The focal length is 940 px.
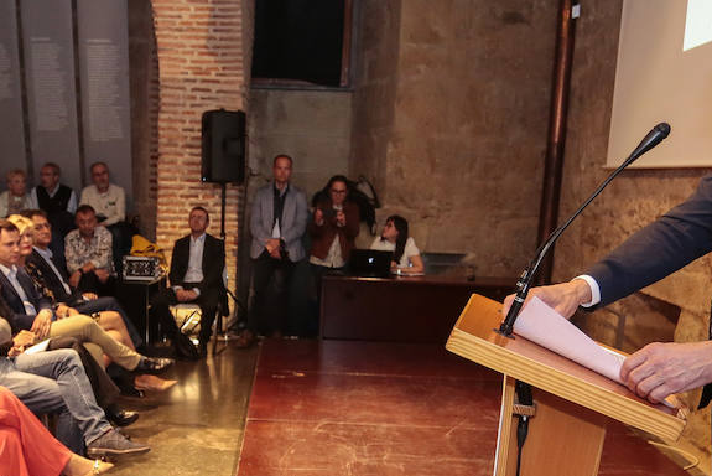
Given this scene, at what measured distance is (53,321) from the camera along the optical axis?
15.9 feet

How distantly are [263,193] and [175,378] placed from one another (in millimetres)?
2418

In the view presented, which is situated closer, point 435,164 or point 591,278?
point 591,278

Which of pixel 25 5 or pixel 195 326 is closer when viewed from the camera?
pixel 195 326

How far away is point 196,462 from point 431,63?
16.6 feet

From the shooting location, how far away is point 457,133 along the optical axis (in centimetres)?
837

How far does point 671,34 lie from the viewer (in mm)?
5210

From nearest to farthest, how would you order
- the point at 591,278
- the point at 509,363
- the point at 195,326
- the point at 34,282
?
the point at 509,363
the point at 591,278
the point at 34,282
the point at 195,326

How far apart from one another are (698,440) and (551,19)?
4.55 meters

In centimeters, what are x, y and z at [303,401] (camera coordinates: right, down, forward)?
(-29, 91, 518)

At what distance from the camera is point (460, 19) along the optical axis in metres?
8.29

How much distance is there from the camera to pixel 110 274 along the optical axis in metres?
6.90

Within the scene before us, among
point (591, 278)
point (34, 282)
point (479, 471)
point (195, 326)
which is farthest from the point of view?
point (195, 326)

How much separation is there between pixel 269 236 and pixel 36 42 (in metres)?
2.97

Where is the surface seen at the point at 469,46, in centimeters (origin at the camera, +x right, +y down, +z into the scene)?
(92, -157, 830)

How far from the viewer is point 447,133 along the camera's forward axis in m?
8.37

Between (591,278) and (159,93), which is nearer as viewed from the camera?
(591,278)

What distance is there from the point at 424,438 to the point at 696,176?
1.80 metres

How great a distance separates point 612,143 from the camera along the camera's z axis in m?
6.13

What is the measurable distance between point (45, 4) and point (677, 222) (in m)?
7.63

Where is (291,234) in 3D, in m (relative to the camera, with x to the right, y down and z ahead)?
(-0.54, -0.01, 7.66)

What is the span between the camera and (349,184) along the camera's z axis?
8.14m

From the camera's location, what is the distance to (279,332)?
7.48 m
